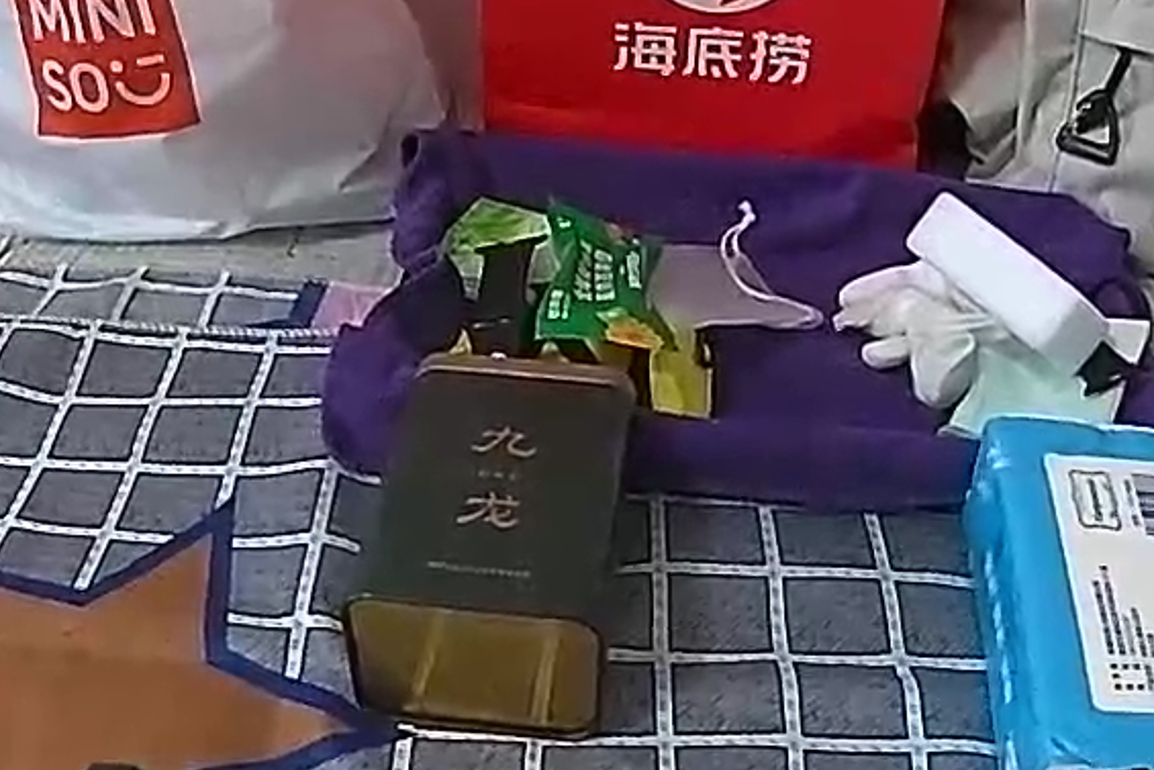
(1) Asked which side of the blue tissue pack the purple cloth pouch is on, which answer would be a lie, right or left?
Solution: right
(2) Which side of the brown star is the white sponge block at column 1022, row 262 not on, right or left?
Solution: left
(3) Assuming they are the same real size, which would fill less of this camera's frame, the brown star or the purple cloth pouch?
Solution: the purple cloth pouch
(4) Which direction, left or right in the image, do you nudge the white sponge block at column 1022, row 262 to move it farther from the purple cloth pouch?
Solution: right
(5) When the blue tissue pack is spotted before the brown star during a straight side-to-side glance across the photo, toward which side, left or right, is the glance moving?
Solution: left
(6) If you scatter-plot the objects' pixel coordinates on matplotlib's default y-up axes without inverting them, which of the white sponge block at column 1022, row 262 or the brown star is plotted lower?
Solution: the white sponge block
